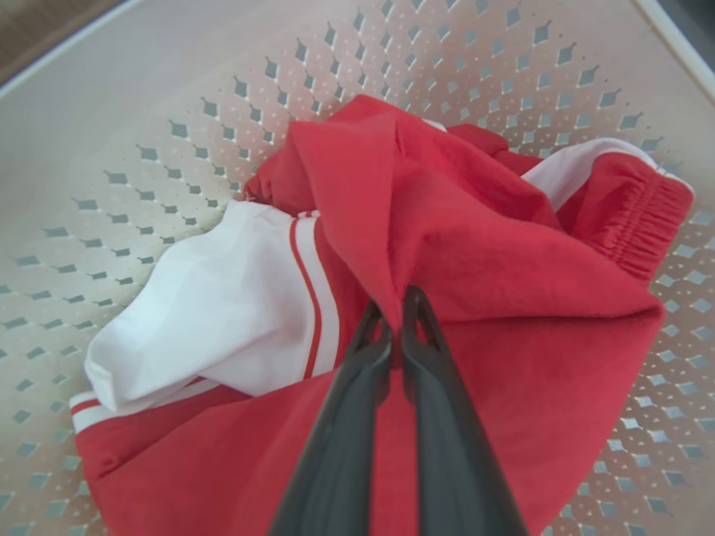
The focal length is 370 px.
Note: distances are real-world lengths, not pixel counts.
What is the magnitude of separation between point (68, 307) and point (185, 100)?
8.8cm

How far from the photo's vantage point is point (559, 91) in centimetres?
15.1

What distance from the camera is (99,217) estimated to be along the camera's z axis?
0.127m

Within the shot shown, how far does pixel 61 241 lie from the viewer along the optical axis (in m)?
0.121

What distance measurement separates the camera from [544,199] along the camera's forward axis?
0.143 m

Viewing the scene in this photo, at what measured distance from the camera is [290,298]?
0.508ft

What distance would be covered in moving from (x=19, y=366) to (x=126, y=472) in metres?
0.053

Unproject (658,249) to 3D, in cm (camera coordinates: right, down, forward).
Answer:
(10.7, -0.7, 11.7)

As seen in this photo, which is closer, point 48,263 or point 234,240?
point 48,263

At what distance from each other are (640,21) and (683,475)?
0.554ft

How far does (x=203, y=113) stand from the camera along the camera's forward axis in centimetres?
12.9

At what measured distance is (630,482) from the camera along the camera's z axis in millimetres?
133

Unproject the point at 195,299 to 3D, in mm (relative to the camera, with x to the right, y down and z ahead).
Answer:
(-70, 14, 165)

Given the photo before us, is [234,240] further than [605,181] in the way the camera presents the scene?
Yes

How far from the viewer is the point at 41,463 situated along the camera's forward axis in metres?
0.139

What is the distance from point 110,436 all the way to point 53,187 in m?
0.097

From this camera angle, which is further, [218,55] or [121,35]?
[218,55]
